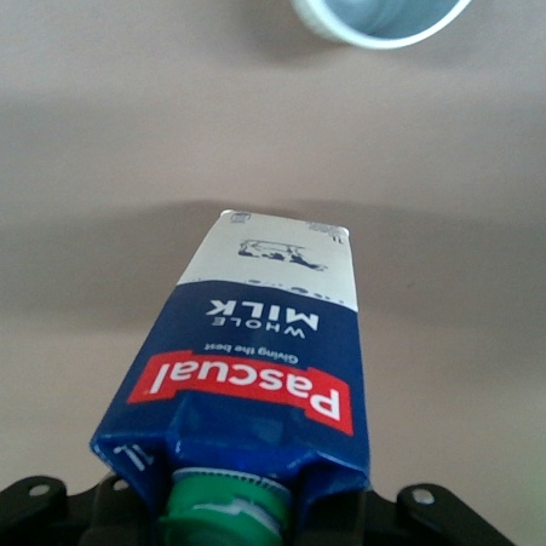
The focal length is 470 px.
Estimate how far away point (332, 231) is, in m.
0.22
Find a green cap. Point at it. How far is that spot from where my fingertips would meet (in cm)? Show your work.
Where the fingertips would meet: pixel (245, 464), depth ≈ 16.4 cm
Green cap: pixel (224, 523), depth ≈ 9.3 cm
Ahead = object depth − fingertip depth = 9.3 − 16.4 = -7.1 cm
Right of the fingertips ≈ 0.0 cm
Down from the fingertips ≈ -1.5 cm
Straight-line distance = √(ahead² + right² + down²) = √((-7.1)² + 0.0² + (-1.5)²) = 7.3 cm
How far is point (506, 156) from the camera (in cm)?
32.2
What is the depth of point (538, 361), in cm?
40.2
